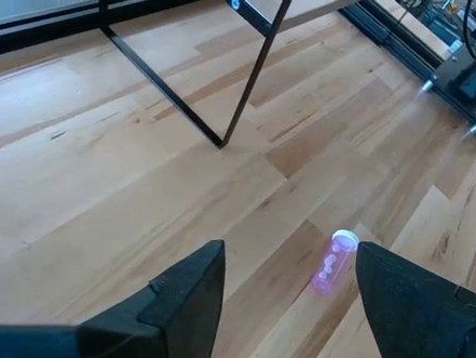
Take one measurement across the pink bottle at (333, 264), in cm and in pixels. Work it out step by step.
Real span ≈ 6.5 cm
Edges: (321, 292), (349, 231)
Apparent span = √((349 − 321)² + (292 − 231)²) = 67 px
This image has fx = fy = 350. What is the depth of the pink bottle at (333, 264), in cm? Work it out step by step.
Distance = focal length × real span ÷ apparent span = 350 × 6.5 ÷ 67 = 34.0 cm
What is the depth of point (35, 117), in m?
0.31
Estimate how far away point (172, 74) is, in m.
0.40
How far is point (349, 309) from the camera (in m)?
0.33
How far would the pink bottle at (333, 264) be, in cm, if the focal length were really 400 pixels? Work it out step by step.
Distance = focal length × real span ÷ apparent span = 400 × 6.5 ÷ 67 = 38.8 cm
